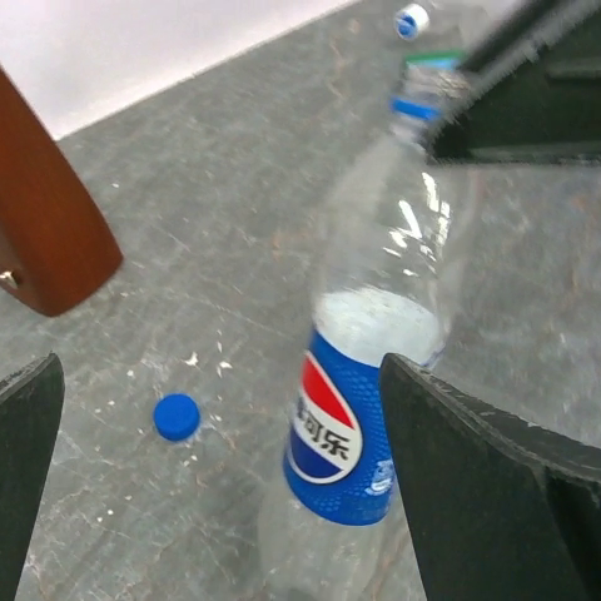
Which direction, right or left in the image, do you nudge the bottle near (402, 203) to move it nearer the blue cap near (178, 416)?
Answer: Left.
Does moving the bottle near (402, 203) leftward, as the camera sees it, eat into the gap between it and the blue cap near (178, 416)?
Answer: Yes.
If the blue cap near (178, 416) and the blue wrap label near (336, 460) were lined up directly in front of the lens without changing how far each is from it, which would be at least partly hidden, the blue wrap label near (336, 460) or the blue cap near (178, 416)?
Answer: The blue cap.
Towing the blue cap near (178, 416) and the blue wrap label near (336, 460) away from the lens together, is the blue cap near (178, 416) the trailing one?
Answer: No.
